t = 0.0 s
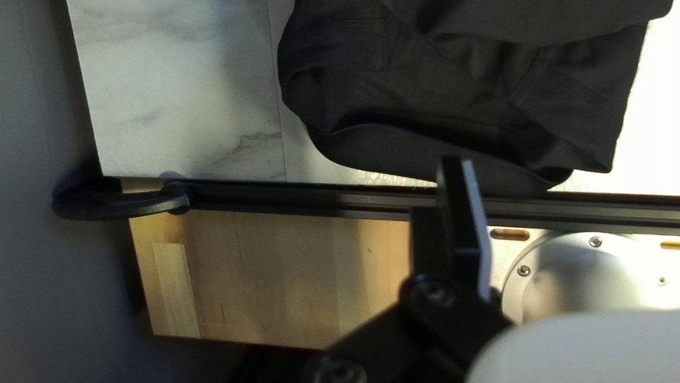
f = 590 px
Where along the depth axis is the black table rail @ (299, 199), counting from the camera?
Approximately 45.2 centimeters.

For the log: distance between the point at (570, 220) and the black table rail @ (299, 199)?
Approximately 20.1 centimeters.

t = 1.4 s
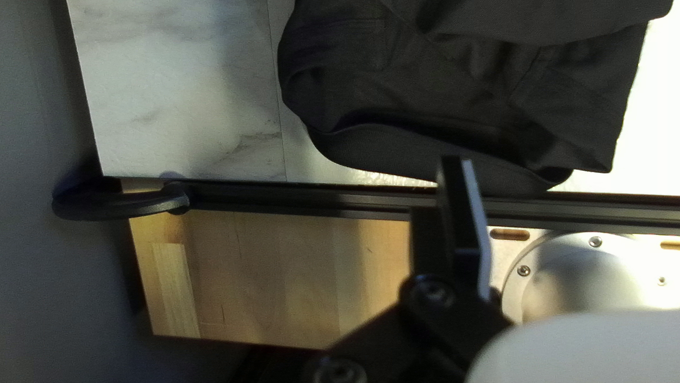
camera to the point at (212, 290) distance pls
Approximately 53.1 centimeters.

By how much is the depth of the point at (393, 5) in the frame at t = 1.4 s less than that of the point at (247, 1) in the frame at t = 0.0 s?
5.8 centimeters.

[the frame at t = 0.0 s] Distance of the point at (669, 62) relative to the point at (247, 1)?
Approximately 28.4 centimeters.

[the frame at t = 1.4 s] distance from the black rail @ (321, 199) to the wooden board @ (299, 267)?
Approximately 8.0 centimeters.

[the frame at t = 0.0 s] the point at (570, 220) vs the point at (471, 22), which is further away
The point at (570, 220).

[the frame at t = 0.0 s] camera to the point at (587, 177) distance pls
Approximately 39.7 centimeters.

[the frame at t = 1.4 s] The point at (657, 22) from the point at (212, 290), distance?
Approximately 40.8 centimeters.

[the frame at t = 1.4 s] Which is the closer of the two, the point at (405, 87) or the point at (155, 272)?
The point at (405, 87).

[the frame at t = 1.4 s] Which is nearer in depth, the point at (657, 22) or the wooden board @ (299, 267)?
The point at (657, 22).

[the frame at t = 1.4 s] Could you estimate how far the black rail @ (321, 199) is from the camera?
Approximately 44.7 centimeters.

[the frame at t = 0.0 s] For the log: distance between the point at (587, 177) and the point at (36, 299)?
Approximately 42.9 centimeters.

